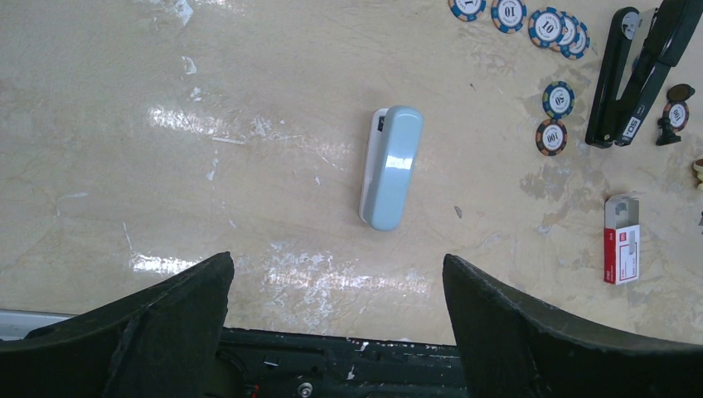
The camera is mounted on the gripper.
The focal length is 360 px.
A grasp on the box at [621, 205] requires a jaw opening of about 0.04 m.
Measured end to end, the box at [621, 205] is approximately 0.10 m.
Of the two, the stapler at [650, 35] and the box at [621, 205], the one nearest the camera is the stapler.
